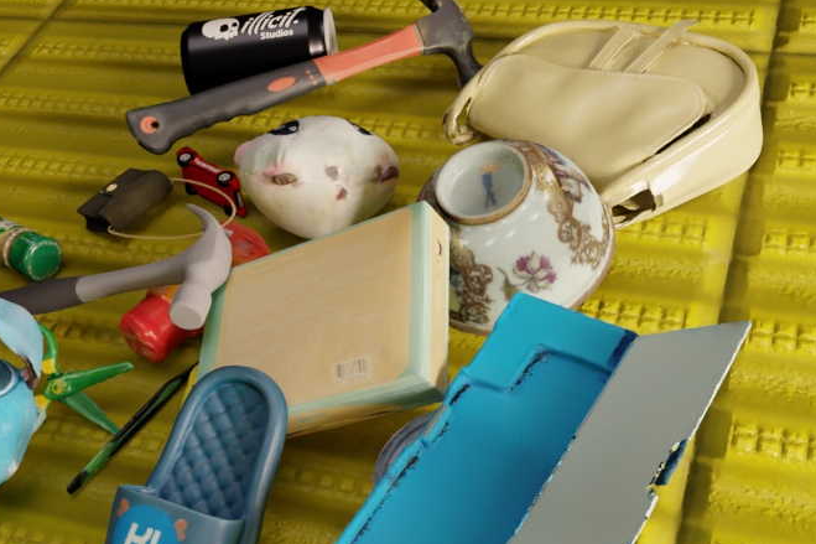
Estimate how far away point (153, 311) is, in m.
0.899
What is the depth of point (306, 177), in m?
0.925
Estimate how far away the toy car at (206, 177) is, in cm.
103.0
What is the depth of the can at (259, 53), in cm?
112.2
